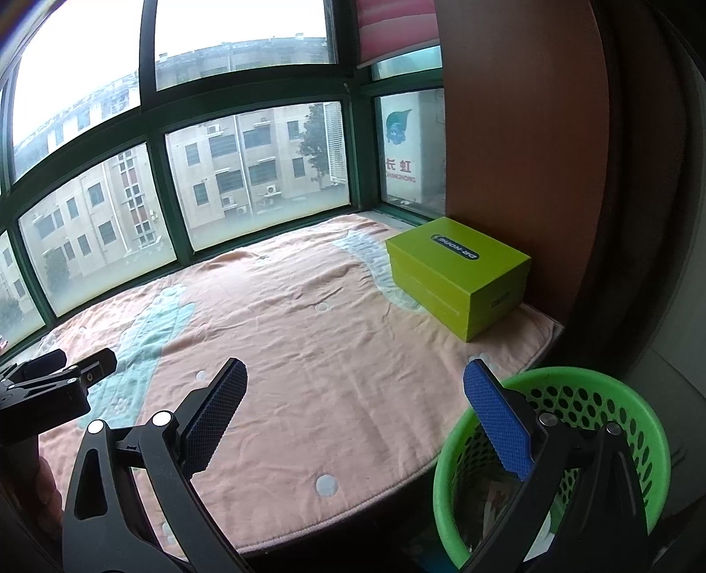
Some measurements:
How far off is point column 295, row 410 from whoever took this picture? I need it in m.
0.292 meters
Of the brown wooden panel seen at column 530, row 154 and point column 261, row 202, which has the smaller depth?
the brown wooden panel seen at column 530, row 154
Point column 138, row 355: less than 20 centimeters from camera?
no
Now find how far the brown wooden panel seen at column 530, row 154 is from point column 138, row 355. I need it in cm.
73.5 centimeters
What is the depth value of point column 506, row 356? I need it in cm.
31.8 centimeters
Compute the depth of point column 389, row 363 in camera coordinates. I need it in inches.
13.5 inches
